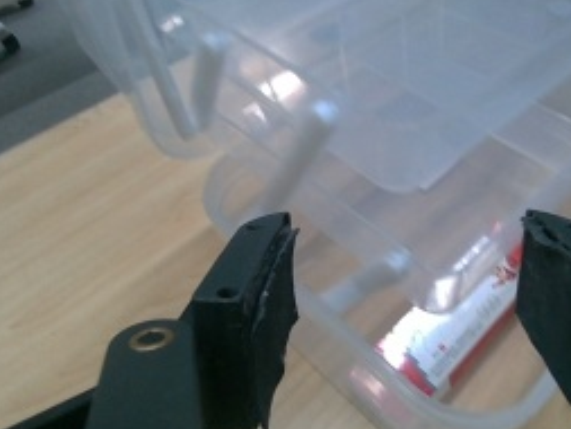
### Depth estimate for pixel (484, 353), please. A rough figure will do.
27cm

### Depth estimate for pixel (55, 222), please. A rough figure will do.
40cm

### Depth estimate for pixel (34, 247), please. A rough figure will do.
39cm

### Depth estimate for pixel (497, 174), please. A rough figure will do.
36cm

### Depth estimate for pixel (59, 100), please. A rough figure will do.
156cm

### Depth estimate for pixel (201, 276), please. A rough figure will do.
35cm

